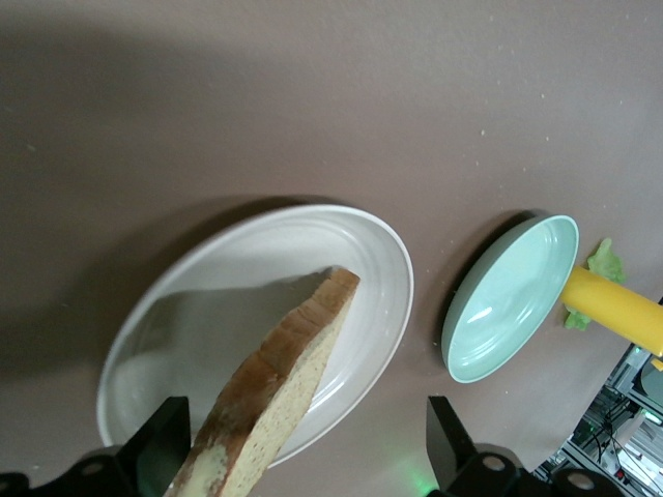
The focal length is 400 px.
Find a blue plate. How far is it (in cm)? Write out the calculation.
Location: (510, 290)
Edge pixels: (450, 373), (563, 215)
Apparent size = √((563 - 450)² + (373 - 215)²) = 194 px
Physical size ≈ 19.0 cm
Distance from the camera = focal length · physical size / apparent size = 400 · 19.0 / 194 = 39.2 cm
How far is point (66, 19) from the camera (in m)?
0.13
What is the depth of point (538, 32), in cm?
27.3
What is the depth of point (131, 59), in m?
0.15
